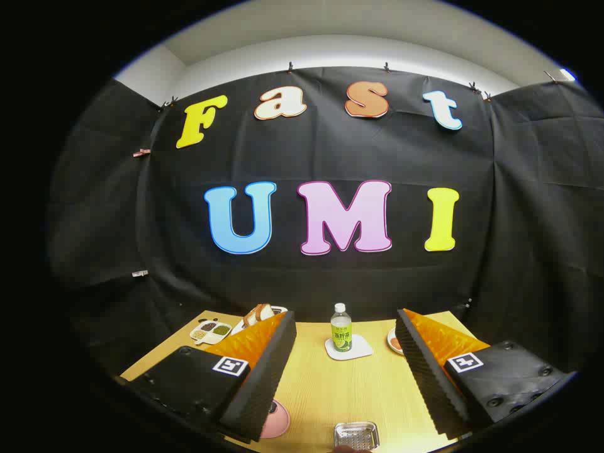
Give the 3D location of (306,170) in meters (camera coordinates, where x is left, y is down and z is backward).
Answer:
(-0.011, -0.246, -0.774)

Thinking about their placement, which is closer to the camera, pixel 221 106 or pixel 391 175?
pixel 391 175

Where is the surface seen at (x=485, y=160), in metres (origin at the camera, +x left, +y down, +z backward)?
(-0.853, -0.393, -0.652)

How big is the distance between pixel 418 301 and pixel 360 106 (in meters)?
1.029

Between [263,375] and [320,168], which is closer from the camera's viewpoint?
[263,375]

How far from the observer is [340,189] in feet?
2.489

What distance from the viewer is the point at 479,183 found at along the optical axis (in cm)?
66.9

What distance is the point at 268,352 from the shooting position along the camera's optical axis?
87mm

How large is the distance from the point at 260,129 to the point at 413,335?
3.077 ft

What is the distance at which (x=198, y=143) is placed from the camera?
2.769 feet

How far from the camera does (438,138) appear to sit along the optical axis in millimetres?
690

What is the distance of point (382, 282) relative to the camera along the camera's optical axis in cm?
75.3

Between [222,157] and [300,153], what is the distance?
0.353m

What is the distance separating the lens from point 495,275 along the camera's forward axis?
625 mm

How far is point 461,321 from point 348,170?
3.528 ft

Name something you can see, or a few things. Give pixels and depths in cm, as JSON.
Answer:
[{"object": "white coaster", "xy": [360, 347], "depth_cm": 52.4}]

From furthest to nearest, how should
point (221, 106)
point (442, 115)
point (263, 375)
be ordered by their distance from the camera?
point (221, 106), point (442, 115), point (263, 375)

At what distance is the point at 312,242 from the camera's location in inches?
30.63
